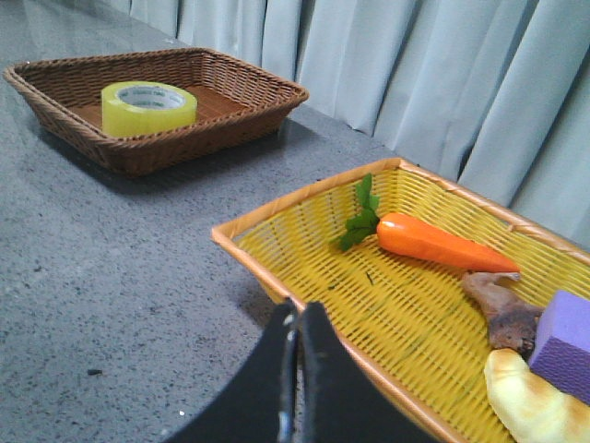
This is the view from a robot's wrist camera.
distance camera to point x=23, y=112: 588 mm
dist point x=267, y=51 to point x=201, y=36: 206 mm
depth to point x=267, y=67: 849 mm
farther from lens, point x=201, y=36 or point x=44, y=98: point x=201, y=36
point x=147, y=426 camera range: 282 mm
measured depth of point x=267, y=51: 832 mm
distance from camera to point x=525, y=84: 559 mm
